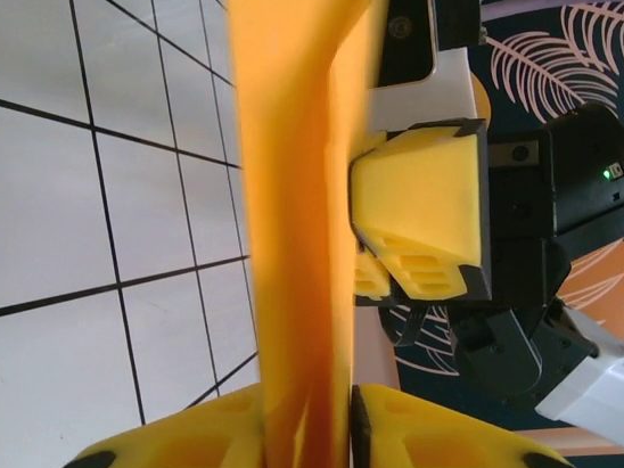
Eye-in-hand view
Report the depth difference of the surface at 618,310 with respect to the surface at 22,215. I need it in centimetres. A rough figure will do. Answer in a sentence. The surface at 618,310 is farther from the camera than the surface at 22,215 by 39 cm.
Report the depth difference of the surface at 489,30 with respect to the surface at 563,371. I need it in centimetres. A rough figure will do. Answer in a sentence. The surface at 489,30 is farther from the camera than the surface at 563,371 by 42 cm.
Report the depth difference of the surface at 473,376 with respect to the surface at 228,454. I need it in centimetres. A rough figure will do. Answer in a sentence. The surface at 473,376 is farther from the camera than the surface at 228,454 by 18 cm.
